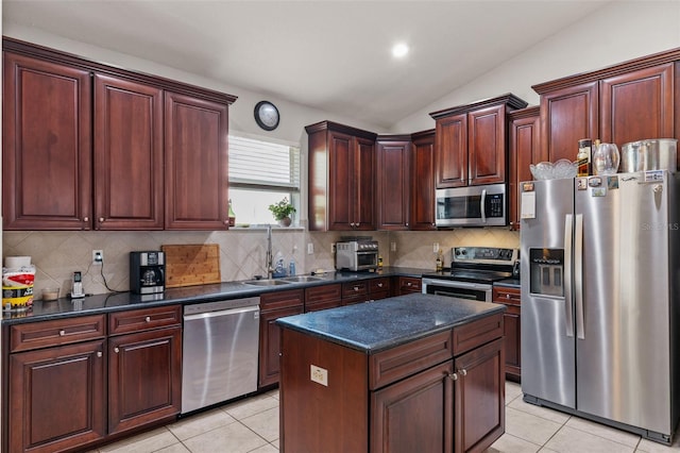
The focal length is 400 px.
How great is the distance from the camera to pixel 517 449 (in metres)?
2.58

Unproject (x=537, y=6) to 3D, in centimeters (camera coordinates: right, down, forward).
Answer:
(171, -190, 347)

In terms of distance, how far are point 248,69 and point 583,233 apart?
3089 mm

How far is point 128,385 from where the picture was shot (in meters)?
2.60

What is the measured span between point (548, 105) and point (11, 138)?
3.97 metres

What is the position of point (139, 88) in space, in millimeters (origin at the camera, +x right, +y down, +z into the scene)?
(-1460, -1003, 2910)

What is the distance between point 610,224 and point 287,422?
251 centimetres

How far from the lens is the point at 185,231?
332 centimetres

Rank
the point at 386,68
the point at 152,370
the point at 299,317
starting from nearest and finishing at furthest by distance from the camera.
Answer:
1. the point at 299,317
2. the point at 152,370
3. the point at 386,68

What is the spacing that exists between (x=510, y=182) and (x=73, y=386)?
12.7 feet

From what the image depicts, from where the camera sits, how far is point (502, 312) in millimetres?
2451

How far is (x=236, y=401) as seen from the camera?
3.23 m

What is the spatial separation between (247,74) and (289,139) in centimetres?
84

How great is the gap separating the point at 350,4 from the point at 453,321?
8.17ft

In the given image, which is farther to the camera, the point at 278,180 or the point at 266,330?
the point at 278,180

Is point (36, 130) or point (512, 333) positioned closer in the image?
point (36, 130)

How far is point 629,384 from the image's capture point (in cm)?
273

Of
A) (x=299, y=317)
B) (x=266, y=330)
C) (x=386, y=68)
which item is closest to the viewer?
(x=299, y=317)

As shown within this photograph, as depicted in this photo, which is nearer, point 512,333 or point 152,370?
point 152,370

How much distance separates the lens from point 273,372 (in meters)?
3.40

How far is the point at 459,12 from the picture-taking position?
11.1ft

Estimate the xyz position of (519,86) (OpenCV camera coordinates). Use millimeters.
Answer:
(1890, -1475, 4215)

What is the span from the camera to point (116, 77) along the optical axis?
2791 millimetres
